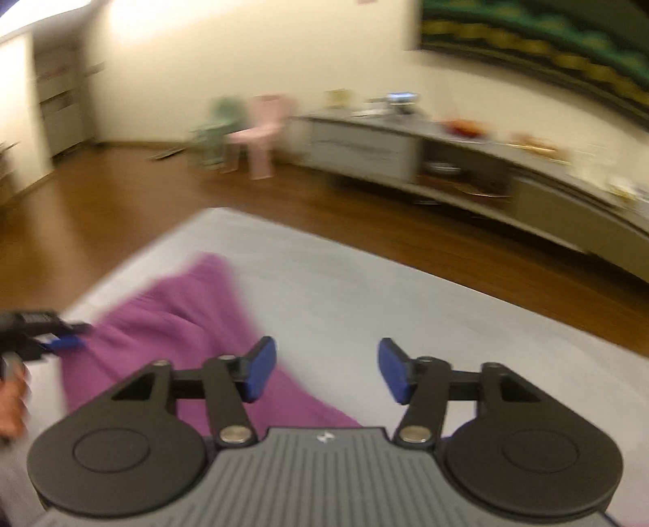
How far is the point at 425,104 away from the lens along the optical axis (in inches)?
55.07

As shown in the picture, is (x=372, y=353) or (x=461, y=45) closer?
(x=372, y=353)

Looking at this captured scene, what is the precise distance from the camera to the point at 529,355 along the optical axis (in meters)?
0.34

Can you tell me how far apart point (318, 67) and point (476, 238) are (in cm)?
137.4

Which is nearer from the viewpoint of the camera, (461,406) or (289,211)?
(461,406)

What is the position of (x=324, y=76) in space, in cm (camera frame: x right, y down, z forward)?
(-2.5, -125.0, 156.2)

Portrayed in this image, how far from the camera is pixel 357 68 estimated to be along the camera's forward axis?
1.44 metres

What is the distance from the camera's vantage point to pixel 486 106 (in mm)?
1231

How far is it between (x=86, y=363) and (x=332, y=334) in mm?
339

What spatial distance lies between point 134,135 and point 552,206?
13.212 ft

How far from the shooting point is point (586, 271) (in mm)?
1172

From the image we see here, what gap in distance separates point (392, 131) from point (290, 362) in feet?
4.18

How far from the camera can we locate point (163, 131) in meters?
2.52

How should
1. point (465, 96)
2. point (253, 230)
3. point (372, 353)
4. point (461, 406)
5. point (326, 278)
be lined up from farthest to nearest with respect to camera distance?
point (465, 96) → point (253, 230) → point (326, 278) → point (372, 353) → point (461, 406)

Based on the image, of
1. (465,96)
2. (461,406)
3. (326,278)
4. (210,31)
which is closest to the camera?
(461,406)

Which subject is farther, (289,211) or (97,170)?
(97,170)

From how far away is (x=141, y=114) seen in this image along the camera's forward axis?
2.54 metres

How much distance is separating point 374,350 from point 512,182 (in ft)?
3.93

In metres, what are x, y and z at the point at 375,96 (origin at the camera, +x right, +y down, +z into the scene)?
(0.268, -1.064, 1.511)

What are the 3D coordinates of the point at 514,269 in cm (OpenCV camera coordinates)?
(84.3, -4.4, 118.8)

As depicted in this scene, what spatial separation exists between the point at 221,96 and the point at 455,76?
174.0 centimetres

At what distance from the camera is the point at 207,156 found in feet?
6.66

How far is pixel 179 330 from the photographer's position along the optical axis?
342 mm
